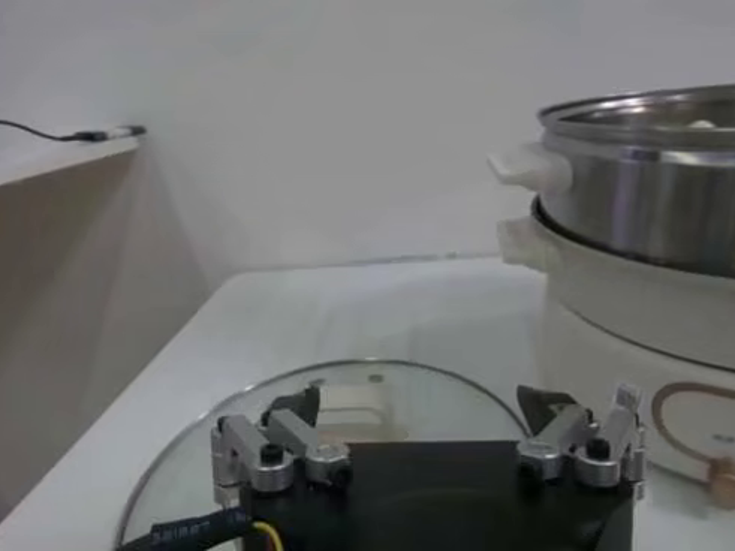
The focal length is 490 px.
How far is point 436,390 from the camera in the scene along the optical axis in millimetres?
419

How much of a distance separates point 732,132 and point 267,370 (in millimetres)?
413

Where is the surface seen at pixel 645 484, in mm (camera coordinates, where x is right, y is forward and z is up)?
(179, 303, -134)

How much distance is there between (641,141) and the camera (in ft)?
0.815

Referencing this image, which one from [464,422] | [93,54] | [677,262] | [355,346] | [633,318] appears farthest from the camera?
[93,54]

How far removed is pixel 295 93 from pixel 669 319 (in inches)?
20.96

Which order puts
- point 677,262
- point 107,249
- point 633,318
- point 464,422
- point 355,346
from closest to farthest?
point 677,262, point 633,318, point 464,422, point 355,346, point 107,249

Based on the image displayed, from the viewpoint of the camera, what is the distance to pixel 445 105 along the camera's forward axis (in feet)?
2.082

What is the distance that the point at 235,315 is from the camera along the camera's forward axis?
0.612 m

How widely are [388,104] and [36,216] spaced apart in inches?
21.43

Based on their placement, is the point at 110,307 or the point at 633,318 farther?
the point at 110,307

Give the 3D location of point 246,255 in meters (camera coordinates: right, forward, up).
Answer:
(-0.178, 0.740, 0.030)

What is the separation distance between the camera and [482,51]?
1.987 ft

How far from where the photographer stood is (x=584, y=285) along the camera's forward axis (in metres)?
0.319

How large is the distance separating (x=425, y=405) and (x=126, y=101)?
0.574 metres

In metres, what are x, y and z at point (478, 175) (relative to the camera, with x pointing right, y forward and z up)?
(0.151, 0.663, 0.135)

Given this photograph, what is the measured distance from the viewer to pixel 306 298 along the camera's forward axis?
2.083 ft

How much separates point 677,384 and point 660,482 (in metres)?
0.074

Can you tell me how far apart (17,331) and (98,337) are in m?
0.136

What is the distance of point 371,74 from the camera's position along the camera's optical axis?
63.1 centimetres

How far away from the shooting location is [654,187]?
250mm

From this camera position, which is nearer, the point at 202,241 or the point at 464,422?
the point at 464,422

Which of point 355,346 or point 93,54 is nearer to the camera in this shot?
point 355,346
